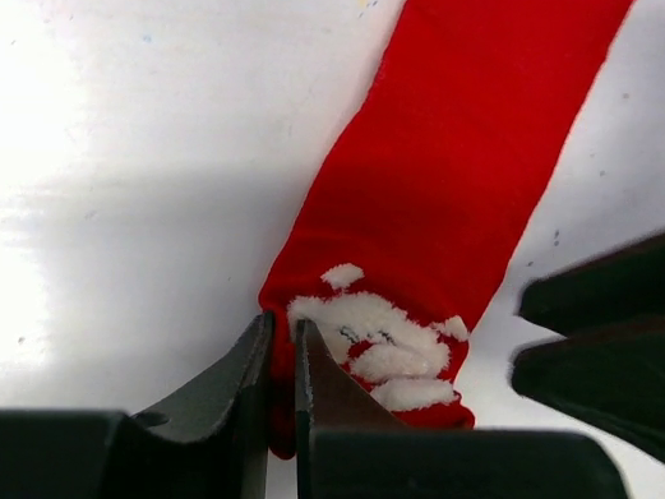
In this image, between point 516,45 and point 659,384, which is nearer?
point 659,384

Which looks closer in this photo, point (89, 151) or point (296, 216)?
point (89, 151)

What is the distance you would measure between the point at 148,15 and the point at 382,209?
0.278 ft

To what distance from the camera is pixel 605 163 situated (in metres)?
0.208

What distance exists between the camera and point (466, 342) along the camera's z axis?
0.182 meters

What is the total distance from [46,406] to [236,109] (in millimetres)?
97

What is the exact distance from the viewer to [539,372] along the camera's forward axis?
0.126 metres

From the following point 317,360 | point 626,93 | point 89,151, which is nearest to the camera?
point 317,360

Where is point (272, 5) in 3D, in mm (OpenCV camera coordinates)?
(-17, -68, 142)

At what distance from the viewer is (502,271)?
0.188 metres

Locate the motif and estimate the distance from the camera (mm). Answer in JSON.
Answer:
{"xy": [379, 343], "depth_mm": 162}

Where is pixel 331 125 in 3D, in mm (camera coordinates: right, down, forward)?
(-1, -38, 154)

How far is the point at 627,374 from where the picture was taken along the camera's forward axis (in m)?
0.118

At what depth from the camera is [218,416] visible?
0.074 m

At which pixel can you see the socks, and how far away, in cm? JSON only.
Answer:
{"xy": [474, 152], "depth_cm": 16.9}

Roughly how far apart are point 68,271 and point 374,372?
95mm

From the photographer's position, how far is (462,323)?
179mm

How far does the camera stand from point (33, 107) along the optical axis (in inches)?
4.71

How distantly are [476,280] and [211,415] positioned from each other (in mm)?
127
